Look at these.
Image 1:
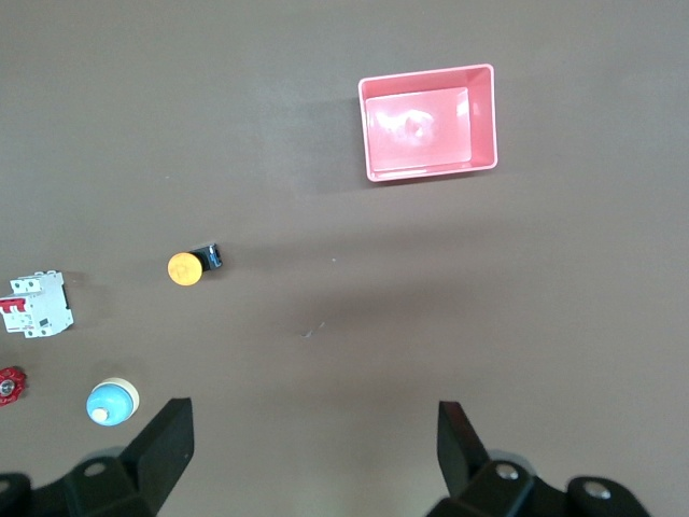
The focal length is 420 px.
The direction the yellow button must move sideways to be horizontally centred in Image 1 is right.
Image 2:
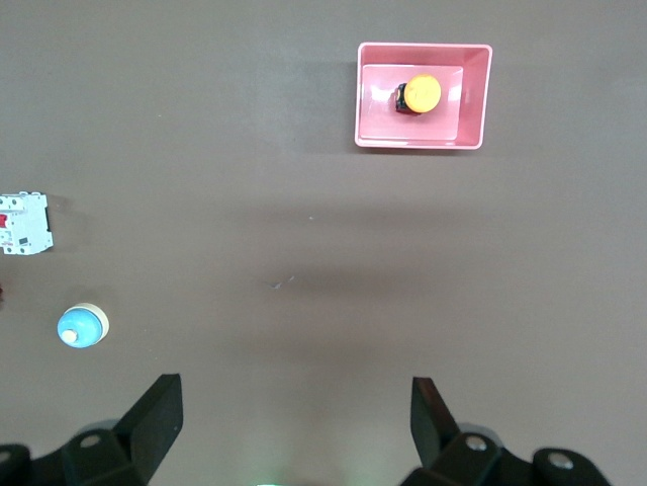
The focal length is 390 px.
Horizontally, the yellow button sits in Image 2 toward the right.
